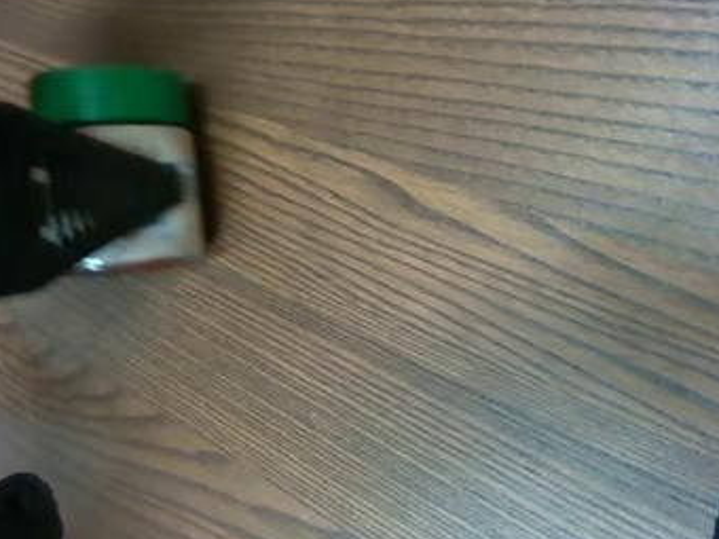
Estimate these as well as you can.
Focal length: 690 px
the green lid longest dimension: 6.5 centimeters
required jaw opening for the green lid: 2.4 centimeters
